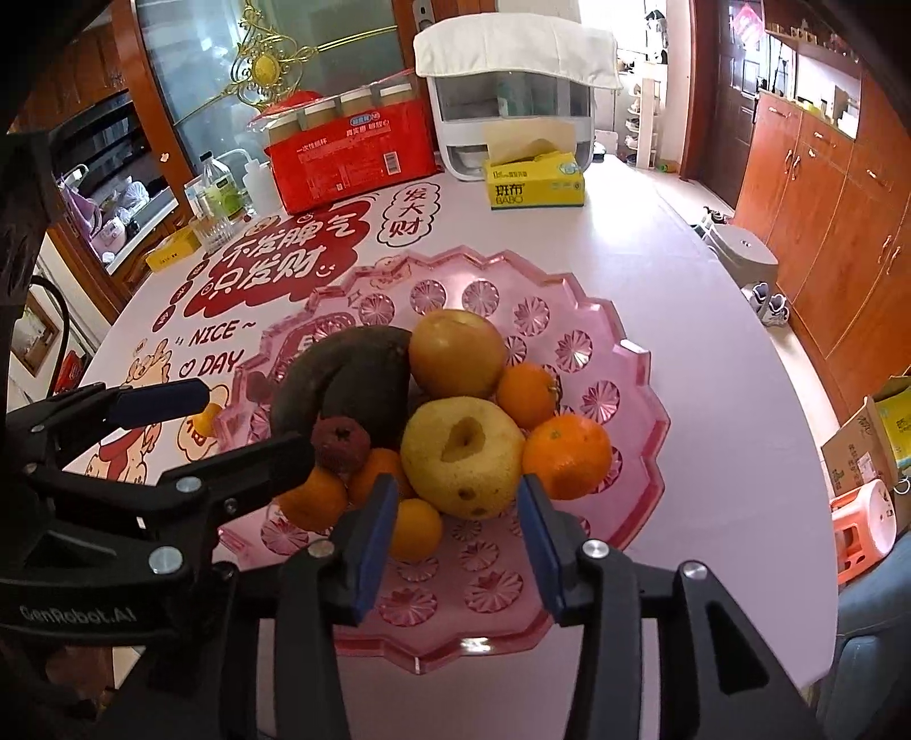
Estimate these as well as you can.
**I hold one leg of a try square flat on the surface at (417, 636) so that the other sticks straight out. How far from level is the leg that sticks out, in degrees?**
39

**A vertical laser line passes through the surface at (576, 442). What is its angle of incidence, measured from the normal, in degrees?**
7

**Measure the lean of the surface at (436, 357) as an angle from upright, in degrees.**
53

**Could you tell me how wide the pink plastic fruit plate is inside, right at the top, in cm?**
25.8

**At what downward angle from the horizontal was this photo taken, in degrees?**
51

